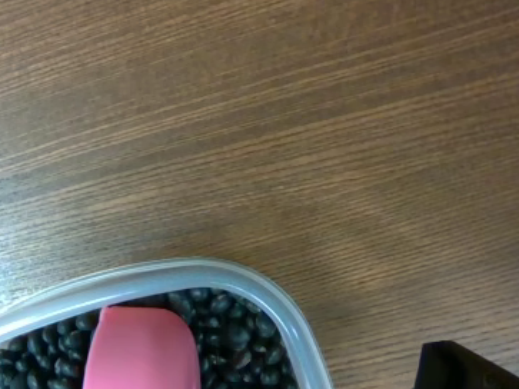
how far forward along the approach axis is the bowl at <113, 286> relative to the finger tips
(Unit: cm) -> About 7.3 cm.
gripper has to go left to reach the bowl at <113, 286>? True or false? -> True.
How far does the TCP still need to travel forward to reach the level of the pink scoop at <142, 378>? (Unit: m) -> About 0.053 m.
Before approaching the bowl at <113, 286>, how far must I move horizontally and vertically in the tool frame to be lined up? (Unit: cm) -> Left by 3.5 cm and down by 3.4 cm.
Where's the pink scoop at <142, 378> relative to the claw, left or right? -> Left.
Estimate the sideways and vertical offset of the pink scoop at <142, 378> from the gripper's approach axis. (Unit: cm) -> Left by 2.3 cm and down by 6.0 cm.
